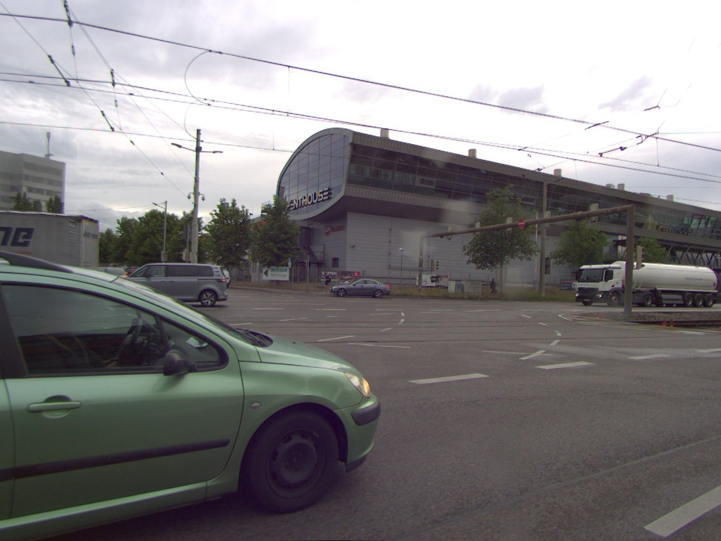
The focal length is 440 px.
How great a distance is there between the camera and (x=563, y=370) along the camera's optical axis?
785 cm

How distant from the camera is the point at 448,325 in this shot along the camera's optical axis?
1584cm

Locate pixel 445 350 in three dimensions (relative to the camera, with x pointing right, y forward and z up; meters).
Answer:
(1.82, 9.67, -1.64)

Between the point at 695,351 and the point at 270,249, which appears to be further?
the point at 270,249

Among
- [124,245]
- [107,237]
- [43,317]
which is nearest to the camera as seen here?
[43,317]

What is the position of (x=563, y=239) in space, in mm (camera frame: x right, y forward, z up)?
(21361, 48185, 3199)

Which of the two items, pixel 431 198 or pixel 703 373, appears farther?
pixel 431 198

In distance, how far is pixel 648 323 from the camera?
18.8 metres

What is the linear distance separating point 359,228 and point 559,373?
4628 centimetres

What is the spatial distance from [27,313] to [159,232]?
212 ft

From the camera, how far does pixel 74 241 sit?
20521 millimetres

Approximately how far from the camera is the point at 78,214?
20.6 metres

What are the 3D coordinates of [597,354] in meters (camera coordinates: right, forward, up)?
(5.20, 10.08, -1.77)

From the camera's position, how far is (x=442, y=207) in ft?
180

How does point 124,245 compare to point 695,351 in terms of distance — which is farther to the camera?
point 124,245

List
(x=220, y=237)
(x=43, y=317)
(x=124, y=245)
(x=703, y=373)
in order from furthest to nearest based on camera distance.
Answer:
1. (x=124, y=245)
2. (x=220, y=237)
3. (x=703, y=373)
4. (x=43, y=317)

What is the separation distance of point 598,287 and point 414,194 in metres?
23.5

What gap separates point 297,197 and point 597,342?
48751 mm

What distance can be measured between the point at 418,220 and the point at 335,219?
443 inches

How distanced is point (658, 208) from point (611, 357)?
84698 mm

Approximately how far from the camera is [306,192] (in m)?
55.1

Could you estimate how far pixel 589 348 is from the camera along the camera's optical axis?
10881 millimetres

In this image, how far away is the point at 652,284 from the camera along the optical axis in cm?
3683
